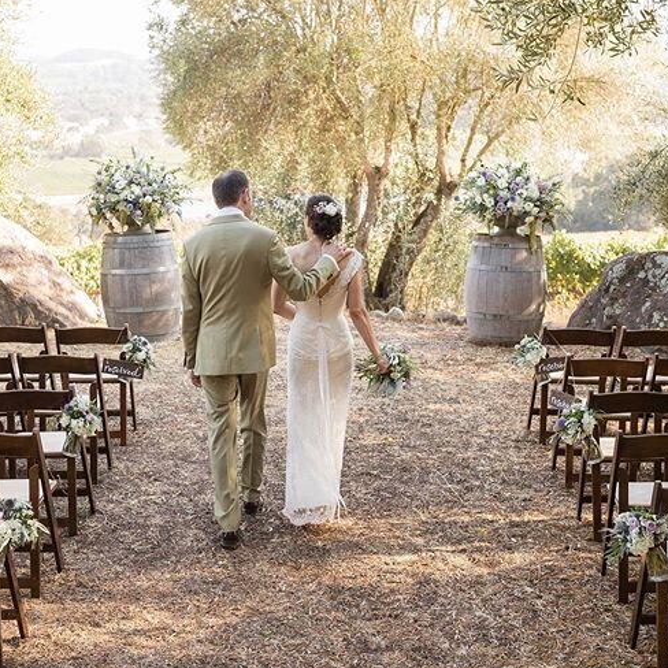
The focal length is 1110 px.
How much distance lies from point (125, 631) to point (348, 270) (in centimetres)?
229

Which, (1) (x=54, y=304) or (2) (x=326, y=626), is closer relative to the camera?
(2) (x=326, y=626)

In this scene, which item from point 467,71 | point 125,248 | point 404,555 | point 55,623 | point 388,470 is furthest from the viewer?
point 467,71

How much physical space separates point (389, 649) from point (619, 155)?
44.1 ft

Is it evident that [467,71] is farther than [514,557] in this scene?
Yes

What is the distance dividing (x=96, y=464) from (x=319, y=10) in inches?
412

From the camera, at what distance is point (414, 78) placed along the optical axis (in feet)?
52.1

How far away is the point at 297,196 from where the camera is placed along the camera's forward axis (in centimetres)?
1856

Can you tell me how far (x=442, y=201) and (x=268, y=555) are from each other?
12.3m

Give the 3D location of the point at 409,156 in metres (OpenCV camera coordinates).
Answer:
(1.22, -2.85, 17.86)

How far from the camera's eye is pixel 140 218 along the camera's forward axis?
12.0 m

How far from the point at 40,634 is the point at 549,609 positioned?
233 centimetres

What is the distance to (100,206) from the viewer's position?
12096 millimetres

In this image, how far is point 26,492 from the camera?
18.6 ft

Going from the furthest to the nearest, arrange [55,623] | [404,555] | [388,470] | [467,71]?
[467,71]
[388,470]
[404,555]
[55,623]

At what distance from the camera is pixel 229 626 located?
512 centimetres

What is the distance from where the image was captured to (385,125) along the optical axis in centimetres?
1656

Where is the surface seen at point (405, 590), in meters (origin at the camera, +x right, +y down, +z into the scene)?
(0.35, 1.27, 5.54)

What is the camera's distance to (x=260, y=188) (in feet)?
60.1

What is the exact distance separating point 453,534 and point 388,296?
12.1 meters

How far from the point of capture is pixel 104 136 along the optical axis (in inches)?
1881

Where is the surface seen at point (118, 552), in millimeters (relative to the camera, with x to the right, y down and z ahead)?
(-1173, 1188, 6064)

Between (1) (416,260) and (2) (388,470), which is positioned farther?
(1) (416,260)
